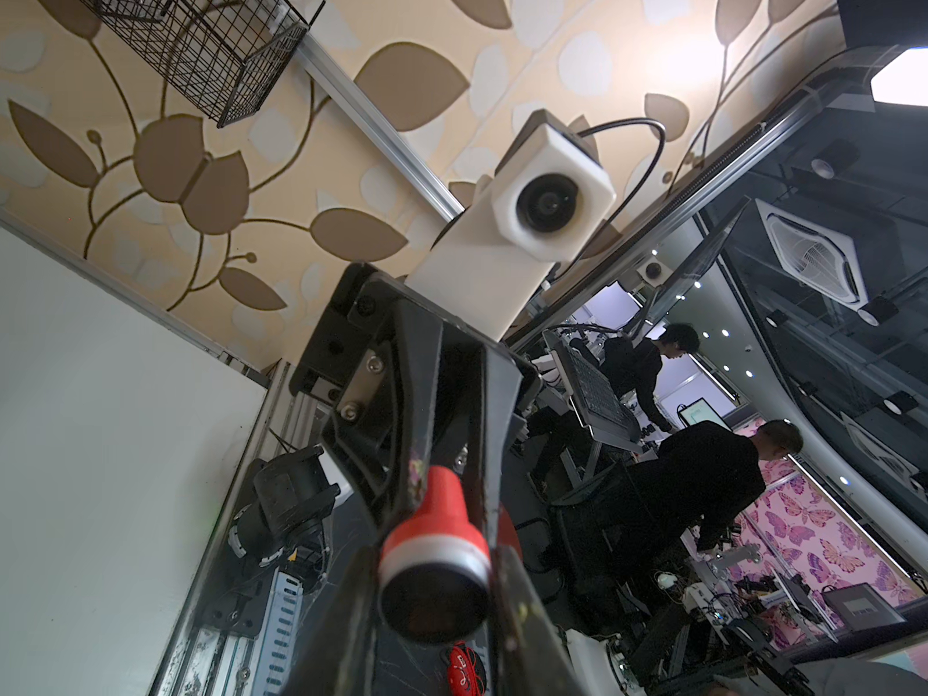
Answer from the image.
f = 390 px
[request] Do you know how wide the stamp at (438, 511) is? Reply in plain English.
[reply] Probably around 24 millimetres.
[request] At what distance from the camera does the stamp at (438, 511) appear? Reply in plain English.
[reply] 91 millimetres, roughly.
